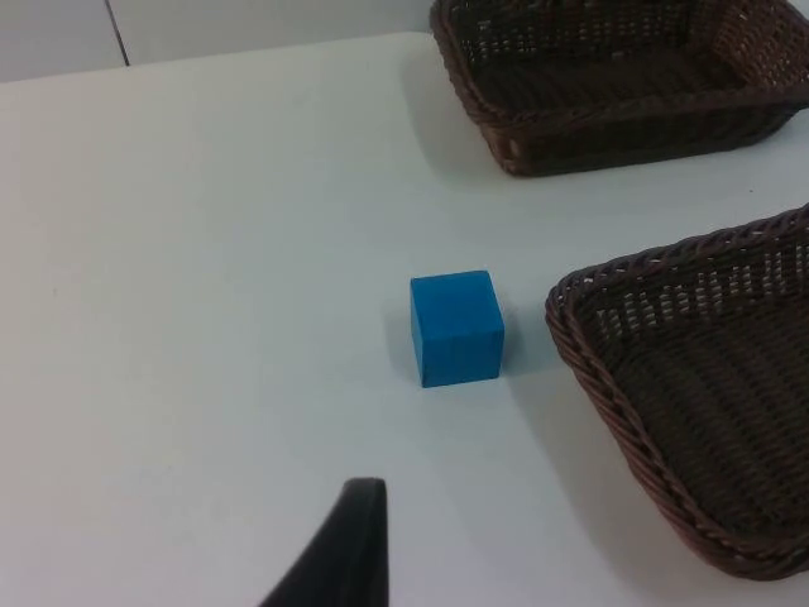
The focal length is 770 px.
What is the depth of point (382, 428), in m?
0.461
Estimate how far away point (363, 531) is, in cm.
9.3
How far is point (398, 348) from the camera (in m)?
0.500
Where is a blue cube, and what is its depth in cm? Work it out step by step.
Pixel: (455, 329)
Endpoints: (451, 273), (464, 382)
Span in the image = √((464 - 451)² + (382 - 273)²) = 110 px
True span ≈ 6.8 cm
Depth = focal length · true span / span in the image = 770 · 6.8 / 110 = 47.6 cm
